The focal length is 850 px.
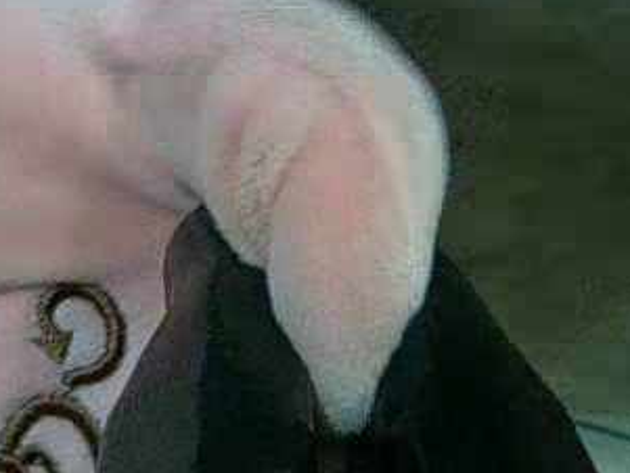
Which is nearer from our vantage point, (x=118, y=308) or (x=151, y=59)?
(x=151, y=59)

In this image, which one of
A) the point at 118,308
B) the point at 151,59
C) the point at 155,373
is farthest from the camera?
the point at 118,308

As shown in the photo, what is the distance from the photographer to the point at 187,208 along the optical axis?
97 mm

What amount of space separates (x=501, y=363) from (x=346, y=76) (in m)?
0.026

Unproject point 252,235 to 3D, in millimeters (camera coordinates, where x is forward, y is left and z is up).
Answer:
(73, 6, 0)

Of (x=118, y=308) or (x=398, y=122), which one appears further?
(x=118, y=308)

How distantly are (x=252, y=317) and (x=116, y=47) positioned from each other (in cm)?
4.2

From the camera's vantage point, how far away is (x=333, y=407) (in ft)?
0.223

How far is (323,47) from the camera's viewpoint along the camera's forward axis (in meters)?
0.075

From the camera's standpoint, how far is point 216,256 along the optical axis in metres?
0.074

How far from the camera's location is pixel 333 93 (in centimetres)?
7.0

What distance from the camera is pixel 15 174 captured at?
0.333 feet

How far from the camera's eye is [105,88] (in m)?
0.094

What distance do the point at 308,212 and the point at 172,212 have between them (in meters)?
0.037

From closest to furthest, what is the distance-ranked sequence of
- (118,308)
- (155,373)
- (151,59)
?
(155,373) → (151,59) → (118,308)

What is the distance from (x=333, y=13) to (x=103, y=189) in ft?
0.126

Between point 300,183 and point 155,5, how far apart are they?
34 mm

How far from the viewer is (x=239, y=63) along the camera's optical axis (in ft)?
0.253

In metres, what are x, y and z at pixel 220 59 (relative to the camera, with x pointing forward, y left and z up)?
(0.080, 0.009, 0.017)

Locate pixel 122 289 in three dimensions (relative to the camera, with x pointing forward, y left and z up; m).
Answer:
(0.109, 0.025, -0.007)

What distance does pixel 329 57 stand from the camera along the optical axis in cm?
7.4

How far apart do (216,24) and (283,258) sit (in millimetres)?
28
